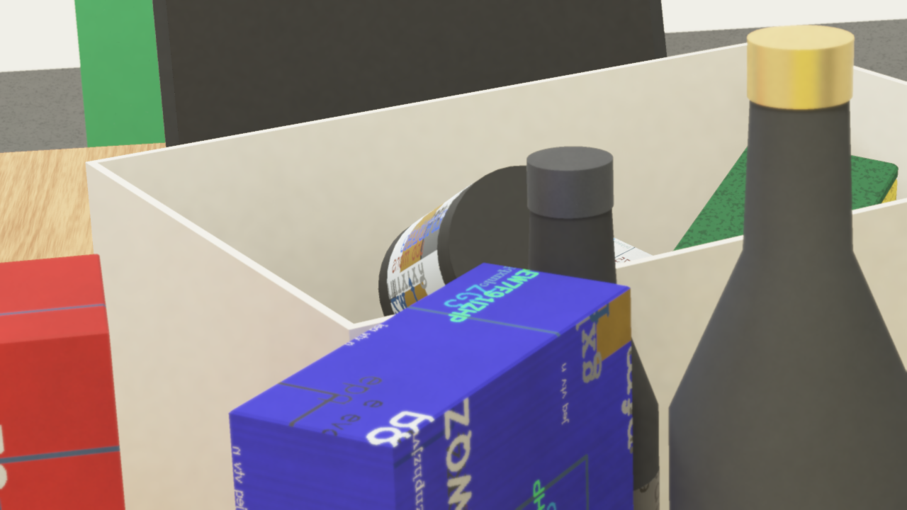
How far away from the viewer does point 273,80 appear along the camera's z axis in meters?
1.56

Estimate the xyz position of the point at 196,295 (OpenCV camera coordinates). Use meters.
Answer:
(-0.105, 0.016, 0.934)

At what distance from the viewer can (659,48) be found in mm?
1603

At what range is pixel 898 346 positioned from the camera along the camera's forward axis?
94.4 cm

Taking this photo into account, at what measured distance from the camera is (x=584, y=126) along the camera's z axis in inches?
45.27

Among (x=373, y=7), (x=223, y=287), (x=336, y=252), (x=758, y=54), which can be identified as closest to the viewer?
(x=758, y=54)

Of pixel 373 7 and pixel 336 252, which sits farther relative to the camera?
pixel 373 7

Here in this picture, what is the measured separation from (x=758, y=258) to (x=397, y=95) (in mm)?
932

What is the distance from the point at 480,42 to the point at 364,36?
0.267 ft

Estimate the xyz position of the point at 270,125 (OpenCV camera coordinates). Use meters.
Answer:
(-0.125, -0.089, 1.559)

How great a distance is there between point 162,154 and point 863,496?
47.3cm

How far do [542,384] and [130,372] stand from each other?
1.199 feet

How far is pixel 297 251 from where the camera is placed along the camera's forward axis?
3.564 feet

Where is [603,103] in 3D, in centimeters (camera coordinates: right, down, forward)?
(7.6, -7.7, 115.2)

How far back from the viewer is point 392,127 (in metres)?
1.09

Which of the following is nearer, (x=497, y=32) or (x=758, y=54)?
(x=758, y=54)

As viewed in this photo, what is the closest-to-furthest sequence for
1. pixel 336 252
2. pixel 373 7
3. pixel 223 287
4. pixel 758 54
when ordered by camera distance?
pixel 758 54
pixel 223 287
pixel 336 252
pixel 373 7

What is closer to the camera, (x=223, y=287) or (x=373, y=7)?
(x=223, y=287)

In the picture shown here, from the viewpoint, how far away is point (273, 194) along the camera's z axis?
1.07 metres

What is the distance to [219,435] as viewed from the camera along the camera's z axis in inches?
37.08

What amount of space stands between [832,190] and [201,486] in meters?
0.41

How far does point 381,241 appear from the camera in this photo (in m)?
1.11

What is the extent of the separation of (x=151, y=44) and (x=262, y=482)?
285.1 cm
